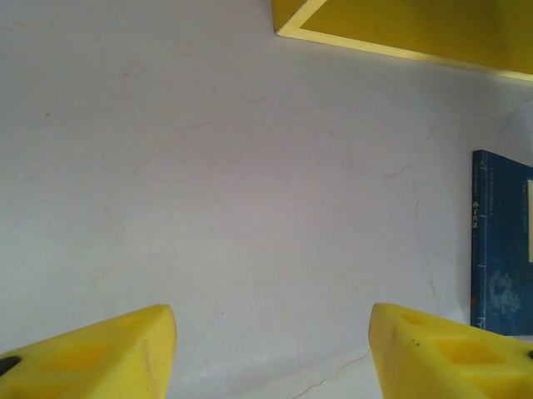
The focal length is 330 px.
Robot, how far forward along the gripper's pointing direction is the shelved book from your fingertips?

249 millimetres

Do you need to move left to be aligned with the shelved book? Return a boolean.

false

